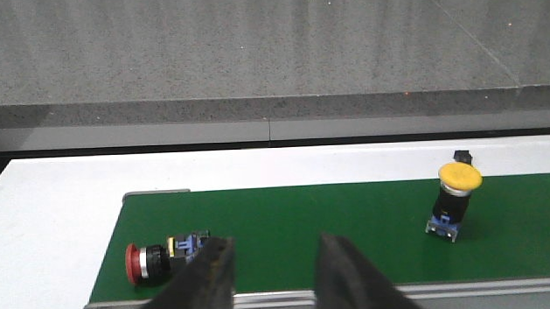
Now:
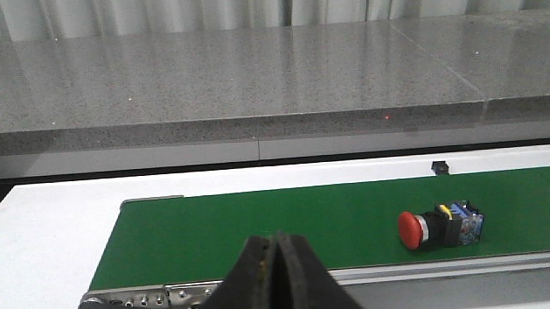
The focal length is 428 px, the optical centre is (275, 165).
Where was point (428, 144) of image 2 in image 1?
[452, 129]
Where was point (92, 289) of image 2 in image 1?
[93, 300]
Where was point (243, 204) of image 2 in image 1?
[254, 202]
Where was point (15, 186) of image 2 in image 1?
[12, 161]
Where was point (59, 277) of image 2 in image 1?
[60, 270]
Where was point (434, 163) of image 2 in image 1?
[456, 152]
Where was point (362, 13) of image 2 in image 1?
out of view
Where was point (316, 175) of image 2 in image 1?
[329, 161]
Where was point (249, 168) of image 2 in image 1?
[259, 149]
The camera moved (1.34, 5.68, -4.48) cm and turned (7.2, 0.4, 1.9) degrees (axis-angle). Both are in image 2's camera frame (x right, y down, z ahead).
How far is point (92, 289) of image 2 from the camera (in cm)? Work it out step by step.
Same point in image 1: (93, 300)
Lens distortion: small
Without the rotation = (93, 300) rotated by (-7.2, -0.4, -1.9) degrees = (86, 369)
Shift in y = 369 - 289 = 80 px
Pixels from centre = 369 - 165 = 204 px
Depth = (focal length * move down - pixels from centre * move ahead) / shift = (428 * 5.68 - 204 * (-4.48)) / 80 = (2431.04 - (-913.92)) / 80 = 3344.96 / 80 = 41.8 cm
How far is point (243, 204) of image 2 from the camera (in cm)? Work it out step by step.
Same point in image 1: (254, 202)
Lens distortion: small
Without the rotation = (254, 202) rotated by (-7.2, -0.4, -1.9) degrees = (253, 258)
Shift in y = 258 - 204 = 54 px
Pixels from centre = 258 - 165 = 93 px
Depth = (focal length * move down - pixels from centre * move ahead) / shift = (428 * 5.68 - 93 * (-4.48)) / 54 = (2431.04 - (-416.64)) / 54 = 2847.68 / 54 = 52.7 cm
